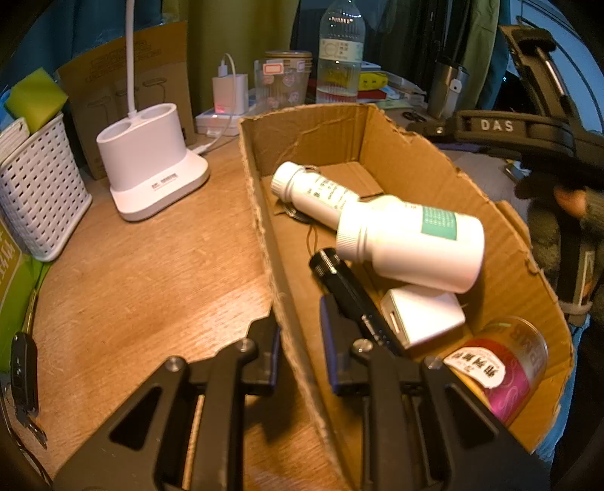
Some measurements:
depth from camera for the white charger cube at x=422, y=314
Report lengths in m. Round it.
0.11 meters.
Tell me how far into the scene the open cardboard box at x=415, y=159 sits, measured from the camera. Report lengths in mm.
153 millimeters.
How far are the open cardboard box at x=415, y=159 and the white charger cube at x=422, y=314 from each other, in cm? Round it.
11 centimeters.
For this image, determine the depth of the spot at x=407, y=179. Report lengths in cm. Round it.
17 centimeters.
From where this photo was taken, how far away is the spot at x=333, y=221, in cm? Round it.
16 centimeters.
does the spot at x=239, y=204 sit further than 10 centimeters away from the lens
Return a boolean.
True
